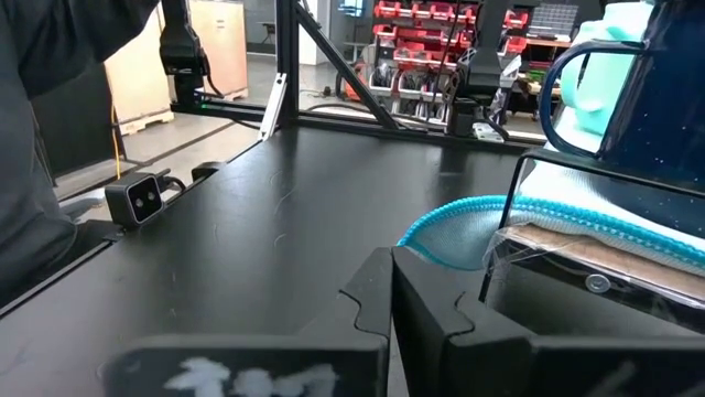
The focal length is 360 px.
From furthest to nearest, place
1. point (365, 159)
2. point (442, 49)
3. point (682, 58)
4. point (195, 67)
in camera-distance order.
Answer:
point (442, 49) > point (195, 67) > point (365, 159) > point (682, 58)

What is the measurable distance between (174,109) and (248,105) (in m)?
0.173

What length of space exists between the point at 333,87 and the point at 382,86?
103.6cm

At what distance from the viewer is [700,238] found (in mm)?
143

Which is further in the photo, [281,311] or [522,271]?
[281,311]

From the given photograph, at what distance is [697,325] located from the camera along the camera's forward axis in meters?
0.114

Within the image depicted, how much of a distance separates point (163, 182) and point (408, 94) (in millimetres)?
2026

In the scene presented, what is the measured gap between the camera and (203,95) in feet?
2.708

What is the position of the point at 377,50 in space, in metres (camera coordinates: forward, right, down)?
(2.342, 0.161, -0.988)

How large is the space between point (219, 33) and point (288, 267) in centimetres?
360.4

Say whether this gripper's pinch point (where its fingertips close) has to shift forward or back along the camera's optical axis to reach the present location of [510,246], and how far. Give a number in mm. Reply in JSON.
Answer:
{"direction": "forward", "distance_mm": 29}

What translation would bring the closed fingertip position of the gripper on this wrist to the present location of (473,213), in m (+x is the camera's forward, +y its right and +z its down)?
(0.052, 0.044, -0.012)

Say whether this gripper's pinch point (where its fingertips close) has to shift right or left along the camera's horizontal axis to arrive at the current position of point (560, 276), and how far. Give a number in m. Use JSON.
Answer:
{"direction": "right", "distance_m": 0.067}

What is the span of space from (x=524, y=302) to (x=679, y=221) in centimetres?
19.9

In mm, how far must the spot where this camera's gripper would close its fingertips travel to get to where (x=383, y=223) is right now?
320

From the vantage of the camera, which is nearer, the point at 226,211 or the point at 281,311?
the point at 281,311

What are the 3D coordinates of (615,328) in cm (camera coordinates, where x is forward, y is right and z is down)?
(30.6, 22.8, 11.1)

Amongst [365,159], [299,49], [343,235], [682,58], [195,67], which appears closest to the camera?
[682,58]

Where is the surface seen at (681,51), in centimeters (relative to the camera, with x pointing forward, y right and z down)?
(14.0, 13.0, -5.9)

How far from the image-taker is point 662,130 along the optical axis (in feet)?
0.480

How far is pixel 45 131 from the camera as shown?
2061 millimetres

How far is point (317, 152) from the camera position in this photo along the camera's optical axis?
0.625m

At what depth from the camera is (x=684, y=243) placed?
0.380ft

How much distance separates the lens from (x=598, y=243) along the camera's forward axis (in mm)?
132

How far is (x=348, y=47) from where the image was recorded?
4.567m

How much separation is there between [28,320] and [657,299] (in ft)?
1.253

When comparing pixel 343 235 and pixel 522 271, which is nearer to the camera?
pixel 522 271
